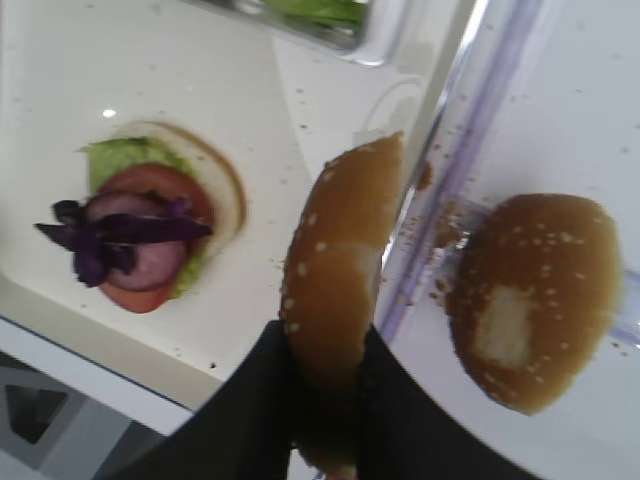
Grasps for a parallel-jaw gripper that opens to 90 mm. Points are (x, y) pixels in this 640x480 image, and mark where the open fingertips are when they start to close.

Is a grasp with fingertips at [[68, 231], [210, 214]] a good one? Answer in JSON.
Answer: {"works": false, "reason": "slips"}

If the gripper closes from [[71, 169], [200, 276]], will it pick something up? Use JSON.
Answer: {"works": true}

